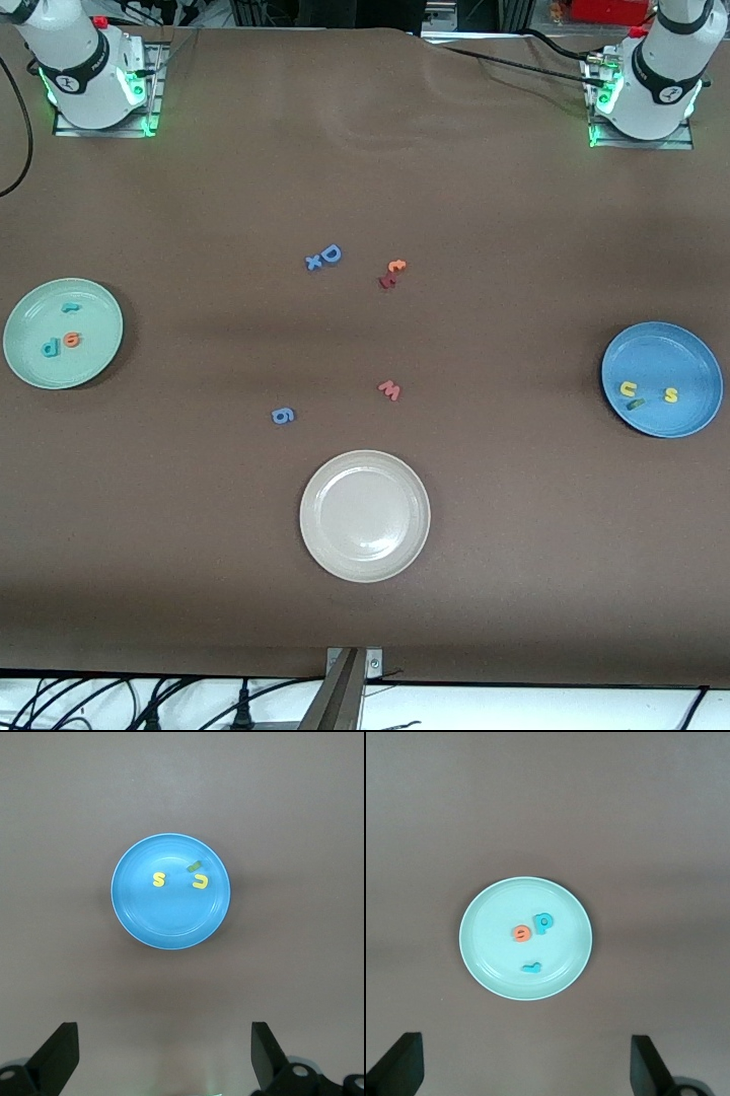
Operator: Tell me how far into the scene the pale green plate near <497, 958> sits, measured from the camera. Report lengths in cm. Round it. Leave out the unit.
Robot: 56
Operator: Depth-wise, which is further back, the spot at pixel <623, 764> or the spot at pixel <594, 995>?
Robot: spot at pixel <594, 995>
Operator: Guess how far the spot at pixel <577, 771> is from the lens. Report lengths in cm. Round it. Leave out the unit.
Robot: 49
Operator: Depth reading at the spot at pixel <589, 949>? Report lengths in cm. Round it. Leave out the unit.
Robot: 54
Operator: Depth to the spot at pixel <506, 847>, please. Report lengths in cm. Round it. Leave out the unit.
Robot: 51
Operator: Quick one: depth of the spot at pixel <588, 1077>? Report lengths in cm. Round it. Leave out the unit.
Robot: 63
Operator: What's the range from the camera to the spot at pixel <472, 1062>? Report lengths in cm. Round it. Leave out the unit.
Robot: 62
